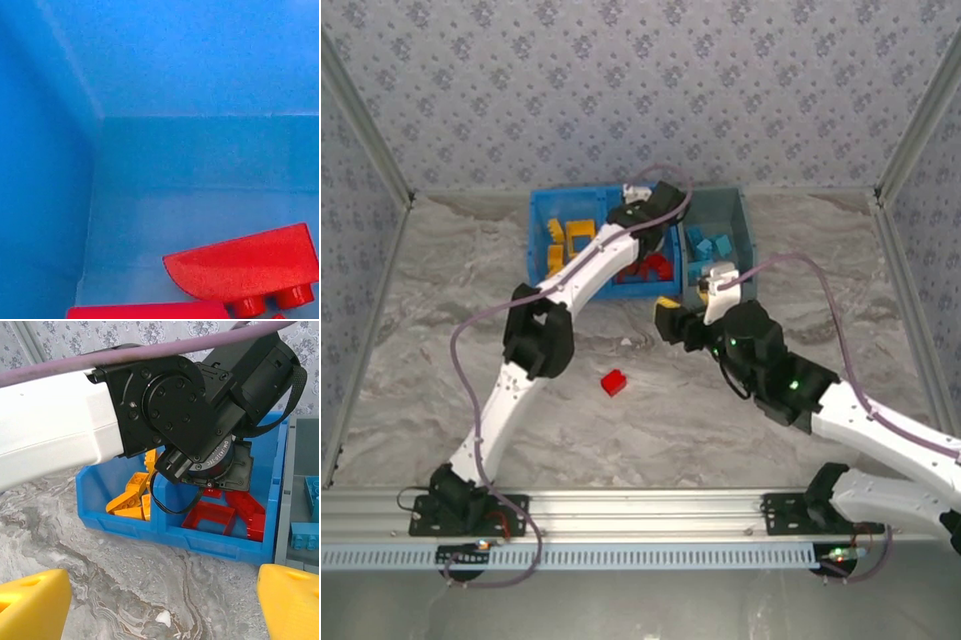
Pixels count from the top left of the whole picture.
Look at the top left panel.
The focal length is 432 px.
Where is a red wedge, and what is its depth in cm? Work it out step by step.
Position in the image: (244, 265)
Edges: (185, 292), (318, 260)
Size in the image = sqrt((318 - 185)^2 + (292 - 260)^2) = 137 px
Physical size: about 4.2 cm
Depth = focal length * physical size / size in the image = 432 * 4.2 / 137 = 13.2 cm
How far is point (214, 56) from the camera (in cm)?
14.7
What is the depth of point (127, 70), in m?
0.157
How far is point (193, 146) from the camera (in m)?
0.181
